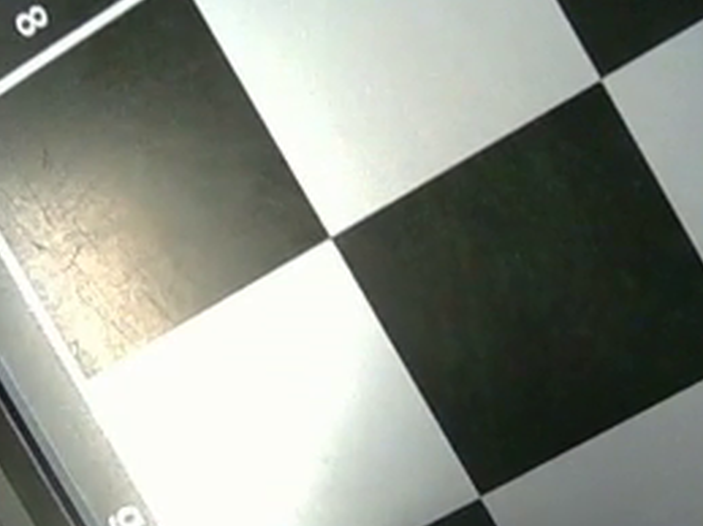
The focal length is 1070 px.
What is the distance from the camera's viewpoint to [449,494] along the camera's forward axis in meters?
0.111

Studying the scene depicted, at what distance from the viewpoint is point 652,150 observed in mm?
106

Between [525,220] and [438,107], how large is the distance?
0.048 feet

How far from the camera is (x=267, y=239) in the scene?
113 millimetres

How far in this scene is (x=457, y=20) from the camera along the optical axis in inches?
4.27

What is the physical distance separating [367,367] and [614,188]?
0.031 metres

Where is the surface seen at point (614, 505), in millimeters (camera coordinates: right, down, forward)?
(27, 25, 109)

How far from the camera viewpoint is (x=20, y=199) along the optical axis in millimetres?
116

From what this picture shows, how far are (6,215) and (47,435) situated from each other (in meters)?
0.025

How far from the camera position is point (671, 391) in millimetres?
108

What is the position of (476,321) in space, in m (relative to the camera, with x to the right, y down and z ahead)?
(0.013, 0.006, 0.110)

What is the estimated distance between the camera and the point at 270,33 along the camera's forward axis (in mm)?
111

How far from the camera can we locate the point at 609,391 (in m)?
0.108

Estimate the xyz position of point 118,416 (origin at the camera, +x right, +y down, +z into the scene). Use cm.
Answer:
(-2.6, 1.7, 11.6)

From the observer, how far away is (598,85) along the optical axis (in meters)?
0.107

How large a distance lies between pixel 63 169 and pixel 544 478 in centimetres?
6.1

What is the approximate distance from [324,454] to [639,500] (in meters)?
0.033

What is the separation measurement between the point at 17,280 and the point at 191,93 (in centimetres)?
2.8
